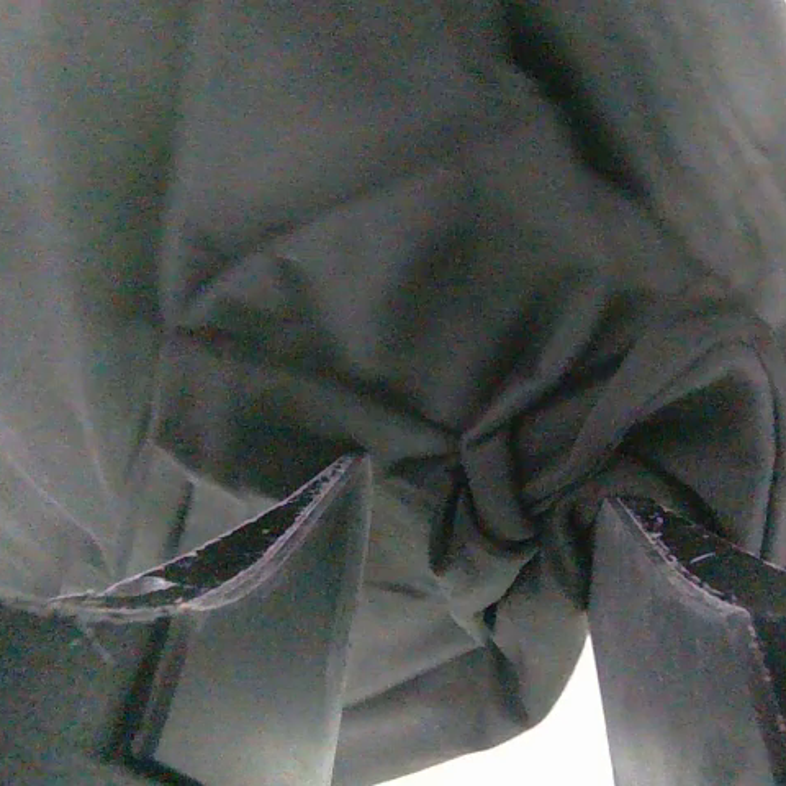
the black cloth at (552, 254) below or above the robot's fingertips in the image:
Above
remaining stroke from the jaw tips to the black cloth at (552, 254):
2.2cm
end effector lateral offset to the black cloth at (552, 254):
Right: 1.9cm
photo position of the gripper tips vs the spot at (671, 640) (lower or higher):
Higher
